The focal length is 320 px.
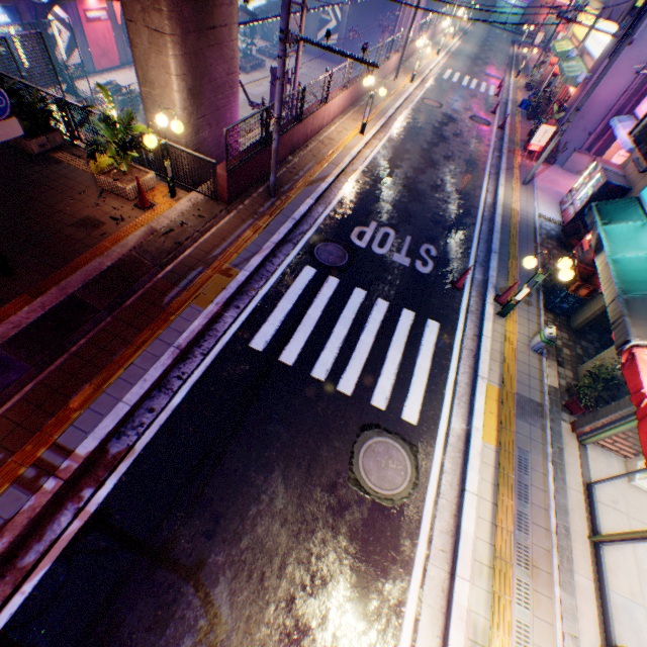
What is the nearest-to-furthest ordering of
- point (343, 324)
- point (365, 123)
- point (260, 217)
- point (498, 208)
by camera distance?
point (343, 324)
point (260, 217)
point (498, 208)
point (365, 123)

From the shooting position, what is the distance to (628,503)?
21.5 ft

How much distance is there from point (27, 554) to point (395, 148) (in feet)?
58.0

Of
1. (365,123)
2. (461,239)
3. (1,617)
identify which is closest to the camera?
(1,617)

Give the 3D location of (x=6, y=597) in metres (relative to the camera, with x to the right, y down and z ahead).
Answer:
(-4.21, 3.65, 4.30)

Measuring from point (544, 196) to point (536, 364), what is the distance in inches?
413

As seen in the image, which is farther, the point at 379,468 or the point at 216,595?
the point at 379,468

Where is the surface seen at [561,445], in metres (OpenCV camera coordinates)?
(5.17, 2.65, 7.03)

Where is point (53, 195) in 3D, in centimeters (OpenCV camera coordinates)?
(-711, -336, 851)

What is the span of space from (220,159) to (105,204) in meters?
4.27

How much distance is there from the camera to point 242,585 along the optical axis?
4828 mm

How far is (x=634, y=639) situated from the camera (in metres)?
5.18

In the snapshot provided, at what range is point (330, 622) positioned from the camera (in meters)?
4.77

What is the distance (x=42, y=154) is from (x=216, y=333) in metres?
7.97

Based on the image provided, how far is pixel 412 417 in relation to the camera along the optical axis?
7.05 metres

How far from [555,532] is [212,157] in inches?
521

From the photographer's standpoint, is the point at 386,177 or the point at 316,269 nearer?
the point at 316,269

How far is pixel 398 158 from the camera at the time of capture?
48.7 ft

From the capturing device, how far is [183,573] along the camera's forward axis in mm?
4785

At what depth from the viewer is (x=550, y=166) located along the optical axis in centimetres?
1733

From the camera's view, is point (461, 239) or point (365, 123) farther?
point (365, 123)

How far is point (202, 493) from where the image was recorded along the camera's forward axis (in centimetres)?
544

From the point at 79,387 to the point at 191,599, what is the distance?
399 cm
